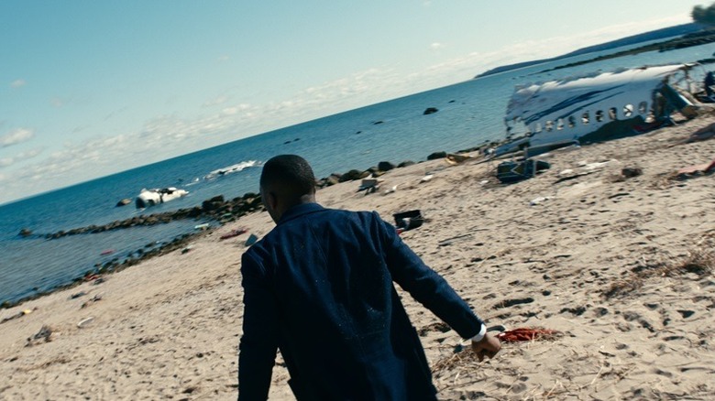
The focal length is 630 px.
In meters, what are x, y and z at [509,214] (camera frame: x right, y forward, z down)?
(3.16, 13.17, 0.30)

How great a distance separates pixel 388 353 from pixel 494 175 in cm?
1708

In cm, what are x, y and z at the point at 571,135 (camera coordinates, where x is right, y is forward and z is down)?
(771, 2281, -236)

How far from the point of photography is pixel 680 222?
9.02 metres

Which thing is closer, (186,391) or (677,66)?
(186,391)

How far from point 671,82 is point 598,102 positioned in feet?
9.96

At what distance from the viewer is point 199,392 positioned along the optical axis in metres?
7.90

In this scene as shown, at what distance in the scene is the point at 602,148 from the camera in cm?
1962

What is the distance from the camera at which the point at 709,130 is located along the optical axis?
55.2ft

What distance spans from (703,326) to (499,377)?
180cm

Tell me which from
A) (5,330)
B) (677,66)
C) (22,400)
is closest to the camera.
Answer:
(22,400)

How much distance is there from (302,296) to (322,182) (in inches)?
1310

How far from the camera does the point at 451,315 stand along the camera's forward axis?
3.03m

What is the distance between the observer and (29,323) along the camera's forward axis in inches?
729

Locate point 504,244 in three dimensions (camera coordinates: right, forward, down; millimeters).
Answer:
(2475, 10656, 748)

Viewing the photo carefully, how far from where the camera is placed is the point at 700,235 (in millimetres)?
8055

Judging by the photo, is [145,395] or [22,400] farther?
[22,400]

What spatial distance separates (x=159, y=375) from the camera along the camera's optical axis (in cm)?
921

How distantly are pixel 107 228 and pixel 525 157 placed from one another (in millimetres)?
33841

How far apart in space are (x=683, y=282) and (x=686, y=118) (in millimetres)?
17215

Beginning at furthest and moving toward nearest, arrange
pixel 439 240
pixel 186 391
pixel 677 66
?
1. pixel 677 66
2. pixel 439 240
3. pixel 186 391

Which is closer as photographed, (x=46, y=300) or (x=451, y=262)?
(x=451, y=262)

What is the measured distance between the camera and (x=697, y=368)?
15.6ft
